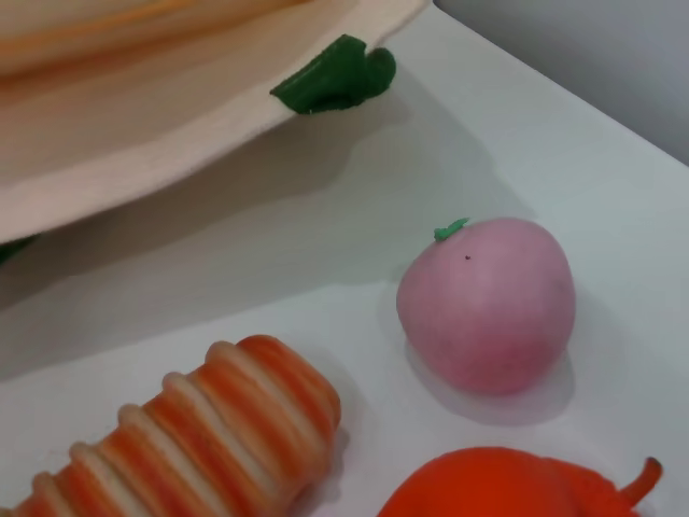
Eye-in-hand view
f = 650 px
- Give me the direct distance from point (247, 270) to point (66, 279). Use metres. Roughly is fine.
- Around 0.08 m.
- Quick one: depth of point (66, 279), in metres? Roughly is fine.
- Around 0.29 m.
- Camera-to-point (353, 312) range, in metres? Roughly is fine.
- Around 0.28 m.
